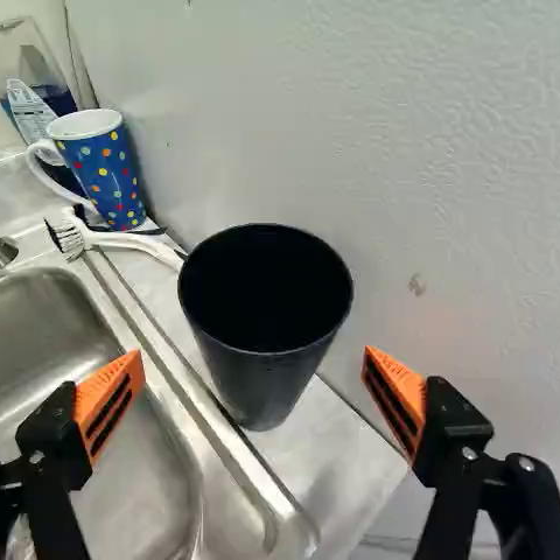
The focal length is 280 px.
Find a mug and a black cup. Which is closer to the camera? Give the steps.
Mug: pixel (88, 142), depth ≈ 31.8 cm
Black cup: pixel (264, 288), depth ≈ 19.9 cm
Depths: 19.9 < 31.8
Closer: black cup
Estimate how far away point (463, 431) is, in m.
0.10
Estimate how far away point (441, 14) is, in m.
0.09
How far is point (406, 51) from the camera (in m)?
0.10
